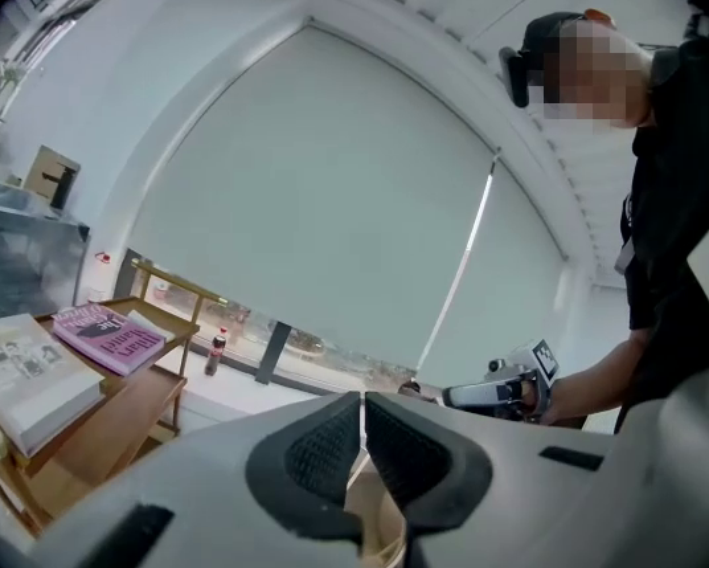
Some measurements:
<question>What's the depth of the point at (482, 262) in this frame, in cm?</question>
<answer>127 cm</answer>
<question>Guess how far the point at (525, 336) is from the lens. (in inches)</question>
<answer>61 in</answer>
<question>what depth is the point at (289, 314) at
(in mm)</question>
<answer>902 mm</answer>
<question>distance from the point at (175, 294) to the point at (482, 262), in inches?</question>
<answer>76 in</answer>
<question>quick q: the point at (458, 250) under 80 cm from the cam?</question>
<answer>no</answer>
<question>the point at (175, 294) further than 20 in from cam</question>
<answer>yes</answer>
